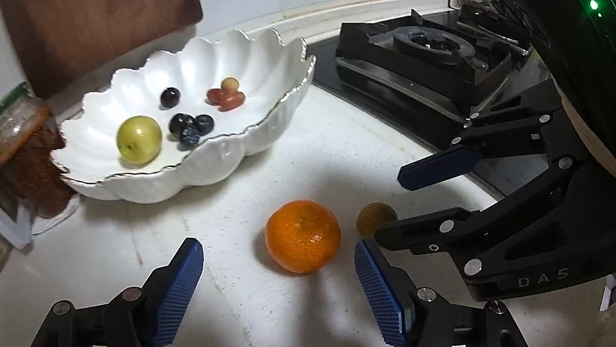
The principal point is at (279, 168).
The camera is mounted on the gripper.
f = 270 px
so where's the orange mandarin relative to the camera? x, y, z please, in centimeters, axes x right, y down, z forward.
(1.4, 3.5, 14.3)

